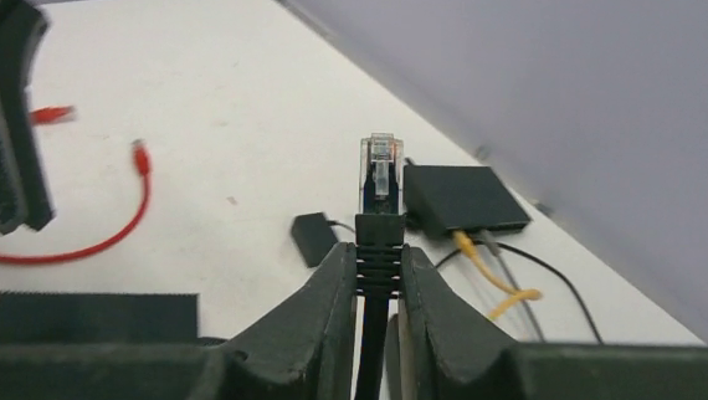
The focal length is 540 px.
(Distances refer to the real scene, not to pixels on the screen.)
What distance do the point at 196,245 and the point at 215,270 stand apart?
3.2 cm

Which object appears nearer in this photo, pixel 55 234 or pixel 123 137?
pixel 55 234

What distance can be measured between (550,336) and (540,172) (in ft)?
0.852

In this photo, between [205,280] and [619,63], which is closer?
[205,280]

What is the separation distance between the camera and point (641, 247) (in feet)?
2.265

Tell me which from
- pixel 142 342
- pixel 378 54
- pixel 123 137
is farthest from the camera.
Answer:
pixel 378 54

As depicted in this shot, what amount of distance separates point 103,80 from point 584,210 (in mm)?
633

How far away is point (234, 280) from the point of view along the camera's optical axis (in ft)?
1.649

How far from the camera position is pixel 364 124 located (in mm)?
744

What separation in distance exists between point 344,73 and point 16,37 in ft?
1.850

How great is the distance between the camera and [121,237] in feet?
1.616

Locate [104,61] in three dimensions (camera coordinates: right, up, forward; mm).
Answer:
(-296, 165, 655)

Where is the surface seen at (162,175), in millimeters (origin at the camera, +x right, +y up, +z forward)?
(-194, 25, 561)

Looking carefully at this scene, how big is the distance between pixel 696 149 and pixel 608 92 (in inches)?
4.78

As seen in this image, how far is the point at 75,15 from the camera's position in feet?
2.298

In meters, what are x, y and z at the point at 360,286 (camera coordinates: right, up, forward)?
(0.002, -0.022, 0.136)

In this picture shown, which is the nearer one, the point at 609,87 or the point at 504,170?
the point at 609,87

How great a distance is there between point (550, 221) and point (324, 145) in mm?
326

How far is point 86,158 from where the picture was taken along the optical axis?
544mm

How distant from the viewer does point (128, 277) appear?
47.0 centimetres

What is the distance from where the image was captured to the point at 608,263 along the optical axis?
718mm

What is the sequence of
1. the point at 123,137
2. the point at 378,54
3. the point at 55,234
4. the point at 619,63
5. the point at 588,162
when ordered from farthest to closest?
the point at 378,54 > the point at 588,162 > the point at 619,63 > the point at 123,137 > the point at 55,234

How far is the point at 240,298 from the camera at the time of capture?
491 mm
